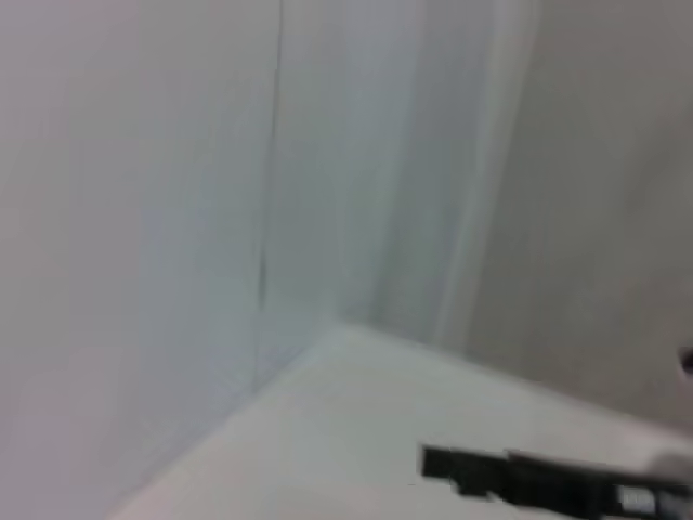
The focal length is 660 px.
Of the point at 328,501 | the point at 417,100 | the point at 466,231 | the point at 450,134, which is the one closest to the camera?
the point at 328,501

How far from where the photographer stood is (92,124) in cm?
37.5

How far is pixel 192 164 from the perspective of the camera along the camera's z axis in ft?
1.535

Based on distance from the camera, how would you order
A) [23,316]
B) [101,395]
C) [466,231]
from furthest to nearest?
[466,231]
[101,395]
[23,316]

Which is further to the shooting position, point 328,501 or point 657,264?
point 657,264

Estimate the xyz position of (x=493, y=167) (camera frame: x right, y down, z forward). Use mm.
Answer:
(297, -185, 1280)

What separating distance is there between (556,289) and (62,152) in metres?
1.219

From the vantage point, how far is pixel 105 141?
38.8 cm

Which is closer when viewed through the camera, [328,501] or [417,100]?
[328,501]

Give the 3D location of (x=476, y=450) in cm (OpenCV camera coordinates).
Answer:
(13.1, 17.9, 63.4)

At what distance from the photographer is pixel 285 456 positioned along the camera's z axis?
590 millimetres

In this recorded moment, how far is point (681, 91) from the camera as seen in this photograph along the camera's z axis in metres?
1.215

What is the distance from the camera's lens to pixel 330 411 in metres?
0.660

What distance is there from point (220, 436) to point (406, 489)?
6.80 inches

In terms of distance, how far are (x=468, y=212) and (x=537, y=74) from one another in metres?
0.307

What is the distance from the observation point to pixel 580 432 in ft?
2.254

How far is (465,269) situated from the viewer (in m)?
1.335

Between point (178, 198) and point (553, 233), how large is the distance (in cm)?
106.8

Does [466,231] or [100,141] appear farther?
[466,231]

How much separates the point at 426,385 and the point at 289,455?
0.199 metres

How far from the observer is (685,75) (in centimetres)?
120.4

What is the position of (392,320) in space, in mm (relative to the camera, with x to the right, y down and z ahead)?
(83, 90, 1035)

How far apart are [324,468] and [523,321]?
97.2 cm
